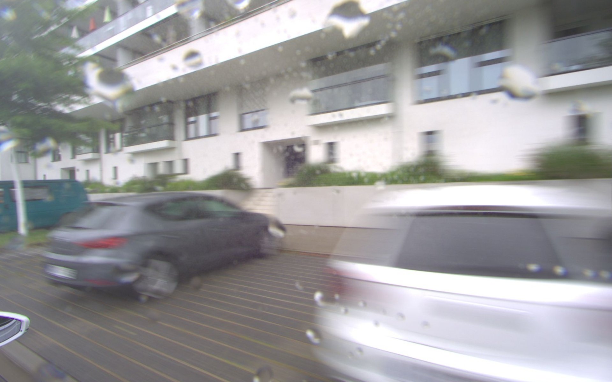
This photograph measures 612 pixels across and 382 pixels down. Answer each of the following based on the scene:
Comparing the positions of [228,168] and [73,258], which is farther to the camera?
[228,168]

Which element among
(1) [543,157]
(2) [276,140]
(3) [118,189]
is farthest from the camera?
(3) [118,189]

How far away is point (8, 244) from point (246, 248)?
7.63 metres

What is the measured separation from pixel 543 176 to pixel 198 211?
806 cm

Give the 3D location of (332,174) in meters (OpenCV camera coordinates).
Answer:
(0.93, -0.76, 11.14)

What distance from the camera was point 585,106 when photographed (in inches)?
352

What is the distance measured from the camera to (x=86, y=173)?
24756 millimetres

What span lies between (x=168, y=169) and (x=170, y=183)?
4260mm

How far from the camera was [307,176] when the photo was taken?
446 inches

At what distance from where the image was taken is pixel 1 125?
9.65 meters

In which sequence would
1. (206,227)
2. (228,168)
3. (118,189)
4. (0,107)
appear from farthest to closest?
1. (118,189)
2. (228,168)
3. (0,107)
4. (206,227)

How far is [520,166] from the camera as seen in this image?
9.79m

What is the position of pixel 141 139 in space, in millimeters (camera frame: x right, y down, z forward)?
(-10565, -3514, 20041)

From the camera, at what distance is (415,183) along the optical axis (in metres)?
9.32

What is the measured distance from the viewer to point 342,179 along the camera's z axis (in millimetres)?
10632

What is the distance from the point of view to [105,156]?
75.9 feet

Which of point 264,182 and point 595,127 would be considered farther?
point 264,182

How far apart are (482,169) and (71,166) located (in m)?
31.7

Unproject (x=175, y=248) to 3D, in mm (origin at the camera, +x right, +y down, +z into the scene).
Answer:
(-1928, 726, 4595)

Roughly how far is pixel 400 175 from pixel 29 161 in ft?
114

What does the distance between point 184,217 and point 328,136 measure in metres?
9.27

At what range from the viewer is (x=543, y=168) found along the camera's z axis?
7.68m

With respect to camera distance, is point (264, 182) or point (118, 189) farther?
point (118, 189)
